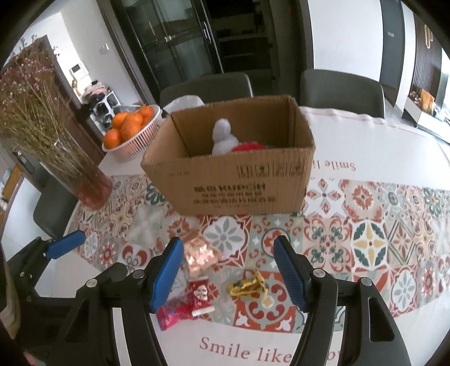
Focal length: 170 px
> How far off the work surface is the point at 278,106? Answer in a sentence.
Its height is 132 mm.
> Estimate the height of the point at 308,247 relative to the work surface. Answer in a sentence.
It's 0 mm up.
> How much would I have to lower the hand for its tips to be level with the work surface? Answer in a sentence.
The drop is 162 mm.
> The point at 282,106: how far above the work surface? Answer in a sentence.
It's 132 mm up.
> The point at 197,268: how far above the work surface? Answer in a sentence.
Its height is 18 mm.
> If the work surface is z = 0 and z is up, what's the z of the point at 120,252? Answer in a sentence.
Its height is 0 mm.
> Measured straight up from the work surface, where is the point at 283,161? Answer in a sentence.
Its height is 140 mm.
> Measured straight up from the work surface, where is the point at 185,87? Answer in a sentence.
It's 96 mm up.
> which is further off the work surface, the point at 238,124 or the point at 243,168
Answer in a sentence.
It's the point at 243,168.
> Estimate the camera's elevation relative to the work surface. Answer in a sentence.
The camera is at 287 mm.
